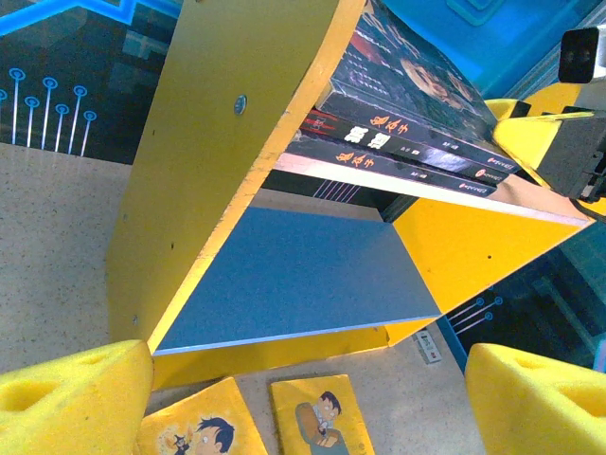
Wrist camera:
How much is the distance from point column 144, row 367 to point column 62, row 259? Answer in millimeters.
My estimate is 501 millimeters.
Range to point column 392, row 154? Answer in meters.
Somewhere near 0.228 meters.
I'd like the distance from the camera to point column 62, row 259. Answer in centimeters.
Depth: 49.9 centimeters.
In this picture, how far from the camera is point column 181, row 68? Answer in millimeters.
298 millimeters from the camera.
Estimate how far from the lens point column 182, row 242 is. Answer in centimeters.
I'd say 27.2 centimeters.
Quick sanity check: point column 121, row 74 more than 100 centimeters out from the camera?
no
